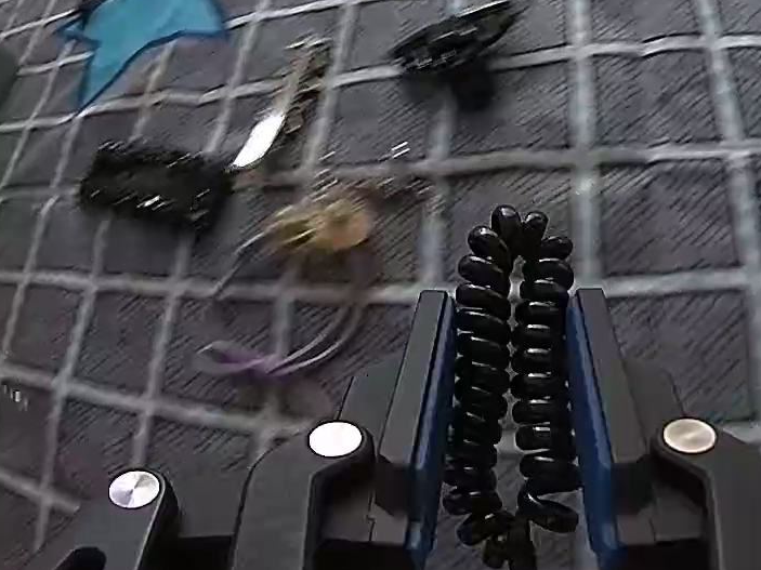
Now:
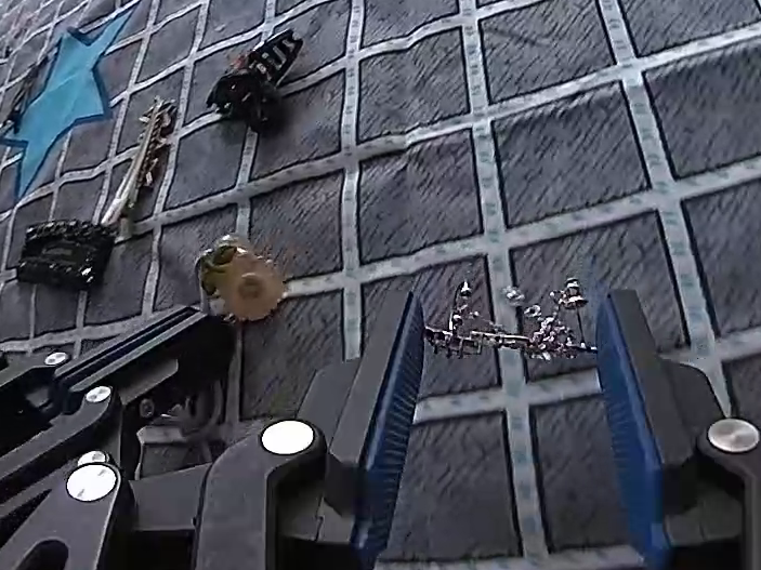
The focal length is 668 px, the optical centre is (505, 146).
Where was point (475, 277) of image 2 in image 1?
[735, 309]
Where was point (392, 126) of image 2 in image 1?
[635, 135]
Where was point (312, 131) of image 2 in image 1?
[532, 118]
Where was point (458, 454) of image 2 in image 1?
hidden
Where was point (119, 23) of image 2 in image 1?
out of view
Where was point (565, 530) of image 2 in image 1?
out of view
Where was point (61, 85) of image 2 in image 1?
out of view
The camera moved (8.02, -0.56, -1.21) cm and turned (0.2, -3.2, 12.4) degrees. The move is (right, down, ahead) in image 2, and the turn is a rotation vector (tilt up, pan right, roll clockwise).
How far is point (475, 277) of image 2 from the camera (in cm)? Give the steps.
In image 1: (735, 309)
Lens distortion: too large to triangulate
Estimated depth: about 16.3 cm
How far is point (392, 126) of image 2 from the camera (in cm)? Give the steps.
In image 1: (635, 135)
Lens distortion: small
Corrected for the turn = (635, 135) rotated by (-0.2, 3.2, -12.4) degrees = (669, 105)
Parallax in x = 669 - 392 = 277 px
Pixels from centre = 669 - 505 = 164 px
Depth = (focal length * move right - pixels from centre * move ahead) / parallax = (668 * 8.02 - 164 * (-1.21)) / 277 = (5357.36 - (-198.44)) / 277 = 5555.8 / 277 = 20.1 cm
